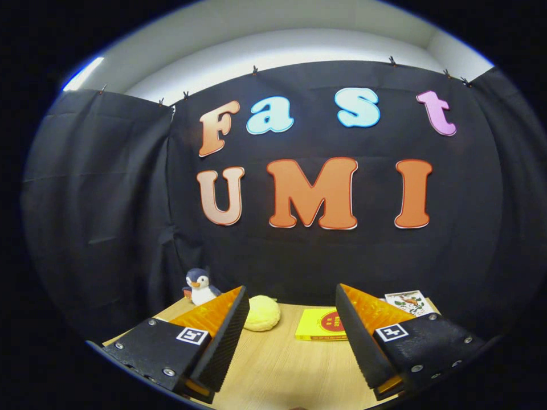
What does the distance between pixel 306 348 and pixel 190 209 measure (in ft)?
3.111

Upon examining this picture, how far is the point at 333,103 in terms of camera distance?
665mm

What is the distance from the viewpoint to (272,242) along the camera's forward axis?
31.38 inches

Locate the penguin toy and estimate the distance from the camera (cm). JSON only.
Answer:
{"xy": [200, 286], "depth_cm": 63.5}

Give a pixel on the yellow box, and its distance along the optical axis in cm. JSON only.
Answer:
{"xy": [318, 326], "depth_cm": 45.1}

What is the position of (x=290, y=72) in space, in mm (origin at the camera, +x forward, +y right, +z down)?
(738, 64, -803)

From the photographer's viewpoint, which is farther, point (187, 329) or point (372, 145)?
point (372, 145)

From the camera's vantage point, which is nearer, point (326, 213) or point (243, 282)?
point (326, 213)

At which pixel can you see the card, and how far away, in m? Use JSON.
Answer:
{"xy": [408, 302], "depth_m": 0.423}

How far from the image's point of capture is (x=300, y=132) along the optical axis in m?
0.730

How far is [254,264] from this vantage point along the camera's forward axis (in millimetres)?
838

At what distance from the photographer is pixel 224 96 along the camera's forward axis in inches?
35.09

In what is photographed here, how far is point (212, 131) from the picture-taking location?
3.020ft

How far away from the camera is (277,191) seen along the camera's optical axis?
0.777m

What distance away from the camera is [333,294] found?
68.9 centimetres

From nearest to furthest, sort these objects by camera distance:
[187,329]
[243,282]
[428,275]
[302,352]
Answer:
1. [187,329]
2. [302,352]
3. [428,275]
4. [243,282]

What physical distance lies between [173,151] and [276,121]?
707mm

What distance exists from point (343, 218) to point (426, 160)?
0.447 meters

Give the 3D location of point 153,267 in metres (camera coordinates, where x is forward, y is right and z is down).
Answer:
(0.890, -0.727, 0.413)

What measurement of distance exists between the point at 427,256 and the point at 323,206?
1.655 feet
